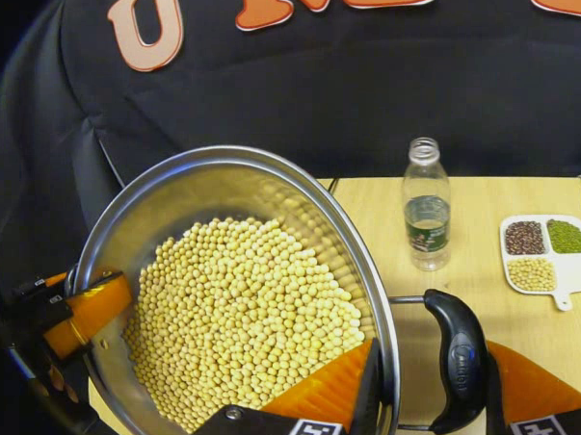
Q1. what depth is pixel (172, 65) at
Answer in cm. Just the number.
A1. 56.4

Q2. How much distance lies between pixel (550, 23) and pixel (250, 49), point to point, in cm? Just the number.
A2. 52.6

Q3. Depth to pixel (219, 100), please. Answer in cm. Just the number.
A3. 62.3

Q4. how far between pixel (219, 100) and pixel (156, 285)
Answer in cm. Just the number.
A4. 49.9

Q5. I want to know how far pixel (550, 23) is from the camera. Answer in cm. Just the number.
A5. 29.7

